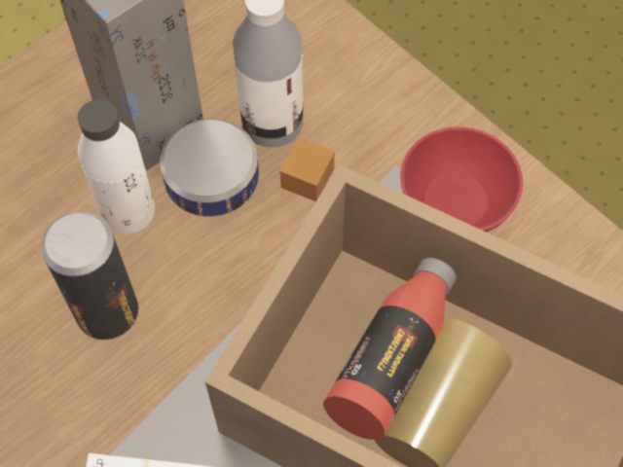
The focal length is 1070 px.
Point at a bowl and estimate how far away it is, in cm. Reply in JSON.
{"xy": [463, 176], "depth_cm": 94.9}
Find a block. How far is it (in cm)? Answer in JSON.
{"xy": [307, 169], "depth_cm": 92.6}
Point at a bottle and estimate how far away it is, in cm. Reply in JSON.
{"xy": [269, 74], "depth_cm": 87.1}
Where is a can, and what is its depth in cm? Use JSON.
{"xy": [209, 167], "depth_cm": 92.1}
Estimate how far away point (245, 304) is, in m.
0.900
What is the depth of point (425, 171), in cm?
94.3
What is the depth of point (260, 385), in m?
0.855
